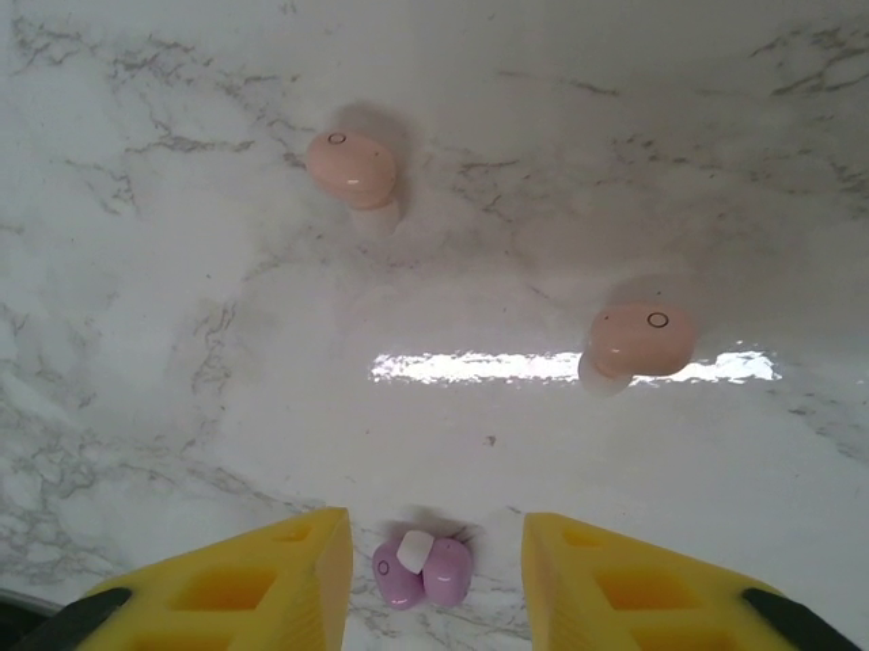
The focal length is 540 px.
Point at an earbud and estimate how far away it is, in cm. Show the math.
Pixel: (348, 166)
Edges: (320, 134), (399, 216)
Apparent size = sqrt((399 - 320)**2 + (216 - 134)**2) = 114 px
Actual size ~ 2.6 cm
Depth = focal length * actual size / apparent size = 540 * 2.6 / 114 = 12.3 cm
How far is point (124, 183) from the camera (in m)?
0.164
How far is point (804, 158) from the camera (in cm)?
9.8
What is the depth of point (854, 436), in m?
0.114
